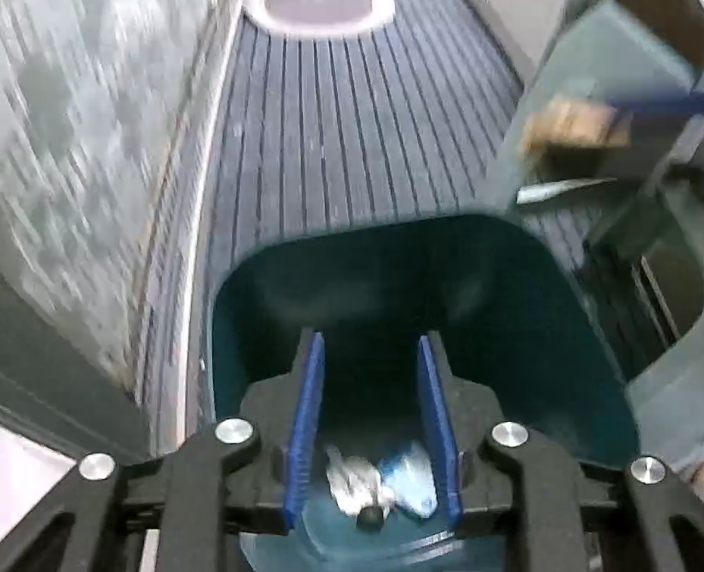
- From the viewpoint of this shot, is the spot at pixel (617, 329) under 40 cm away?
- No.
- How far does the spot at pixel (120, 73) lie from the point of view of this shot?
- 35.2 cm.
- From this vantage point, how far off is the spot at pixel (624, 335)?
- 57.3 cm.
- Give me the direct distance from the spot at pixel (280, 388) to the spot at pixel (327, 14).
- 110.0 cm.
